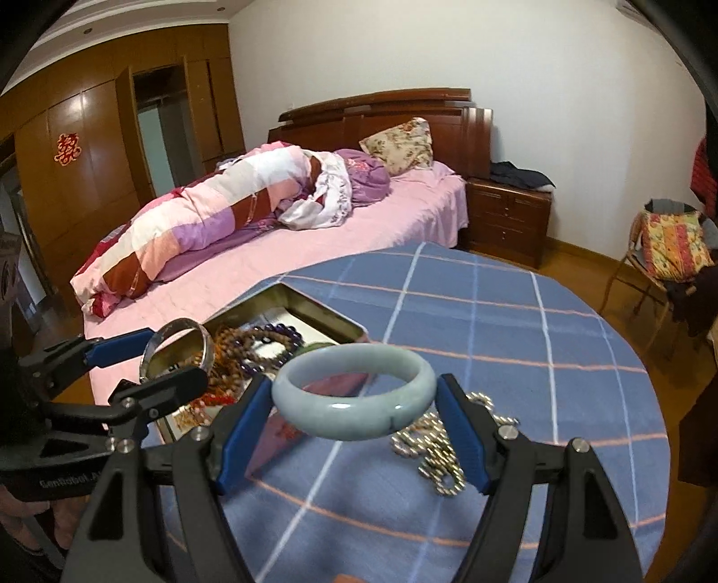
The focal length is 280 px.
Question: Estimate, in the real 3D scene, the distance from the worktop at (516, 323) to point (300, 119). Roughly is fine.
Answer: Roughly 251 cm

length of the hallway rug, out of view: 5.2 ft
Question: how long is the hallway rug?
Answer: the hallway rug is 5.2 ft long.

Question: Hey, which is nearer the camera, point (502, 192) or point (551, 305)?
Answer: Point (551, 305)

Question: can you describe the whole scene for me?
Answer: it's a bedroom with a wooden bed, a rumpled patchwork quilt and a nightstand by the wall. in front is a table with a blue checked cloth, a tin of beaded jewelry and a loose string of shiny beads. black gripper jaws with blue pads reach in over the table, and a chair with a colorful cushion sits off to the right.

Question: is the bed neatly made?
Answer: no, the quilt is bunched up in a heap on it.

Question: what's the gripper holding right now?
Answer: a pale green bangle

Question: Say the depth of the worktop at (516, 323). Roughly is fine.
Answer: Roughly 27 cm

Question: Tell me the distance from the viewpoint to point (300, 119). Roughly is fine.
Answer: Roughly 201 cm

